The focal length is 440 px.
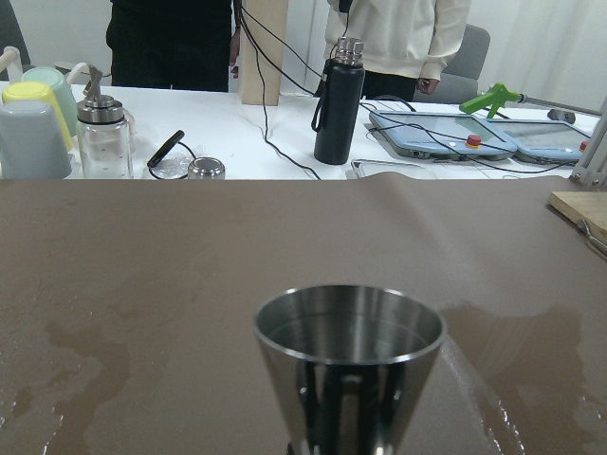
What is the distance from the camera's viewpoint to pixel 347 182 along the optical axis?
1.892 ft

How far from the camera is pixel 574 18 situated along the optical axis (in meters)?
2.307

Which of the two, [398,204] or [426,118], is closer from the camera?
[398,204]

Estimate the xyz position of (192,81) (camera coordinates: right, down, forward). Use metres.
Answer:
(-0.361, -0.481, 1.422)

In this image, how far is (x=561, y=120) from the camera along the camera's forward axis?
1.241 meters

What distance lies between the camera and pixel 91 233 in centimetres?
41.6

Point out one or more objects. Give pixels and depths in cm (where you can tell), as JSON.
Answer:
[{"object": "white desk", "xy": [276, 156], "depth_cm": 86.2}, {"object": "glass jar", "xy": [102, 142]}, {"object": "black bottle", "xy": [339, 105], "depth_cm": 80.4}]

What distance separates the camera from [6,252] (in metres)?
0.379

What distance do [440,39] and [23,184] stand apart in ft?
4.554

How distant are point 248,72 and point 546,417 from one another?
949 mm

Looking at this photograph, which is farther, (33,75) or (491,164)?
(491,164)

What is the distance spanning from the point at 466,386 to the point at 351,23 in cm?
134.1

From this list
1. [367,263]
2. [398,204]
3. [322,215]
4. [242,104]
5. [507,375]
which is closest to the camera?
[507,375]

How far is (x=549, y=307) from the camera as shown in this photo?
1.364 ft

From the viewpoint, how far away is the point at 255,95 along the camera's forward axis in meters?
1.083

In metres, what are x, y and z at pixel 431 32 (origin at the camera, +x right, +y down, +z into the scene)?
(0.420, -0.653, 1.456)

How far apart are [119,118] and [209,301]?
29.2cm

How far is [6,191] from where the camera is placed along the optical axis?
1.491ft
